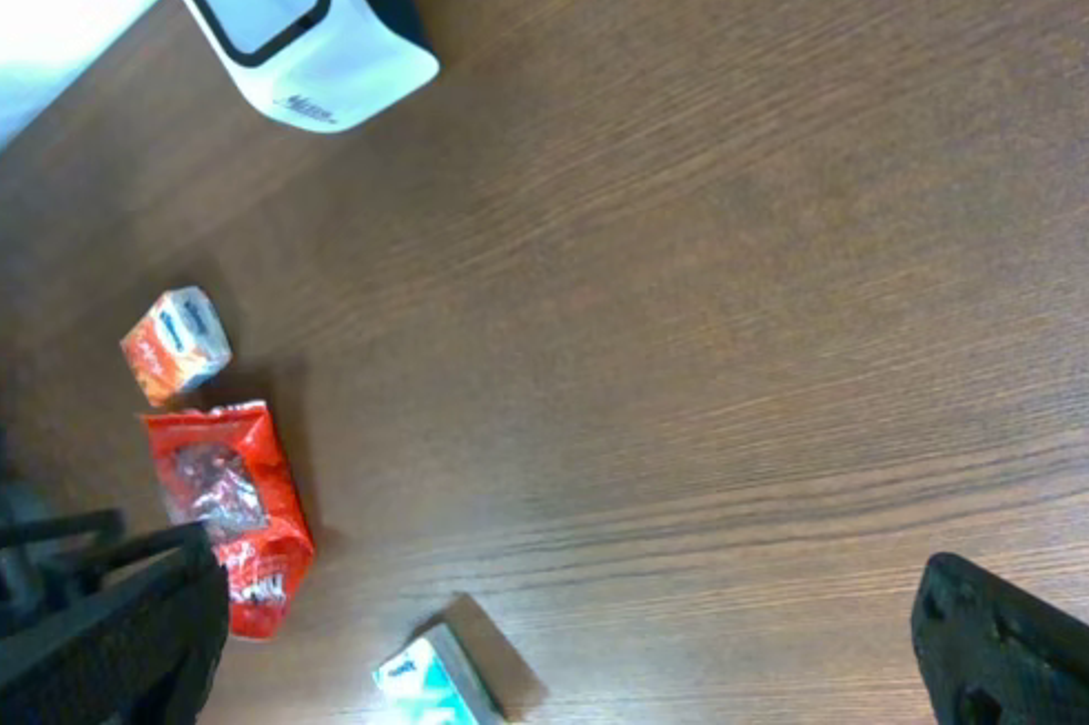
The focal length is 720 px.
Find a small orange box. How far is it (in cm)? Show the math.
Pixel: (178, 346)
Opposite edges: (156, 305), (196, 387)
Apparent size = sqrt((196 - 156)^2 + (387 - 305)^2) = 91 px
Physical size: about 5.9 cm
Depth = focal length * physical size / apparent size = 720 * 5.9 / 91 = 46.7 cm
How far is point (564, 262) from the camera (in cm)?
35.8
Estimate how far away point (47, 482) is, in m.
0.61
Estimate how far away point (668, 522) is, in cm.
35.4
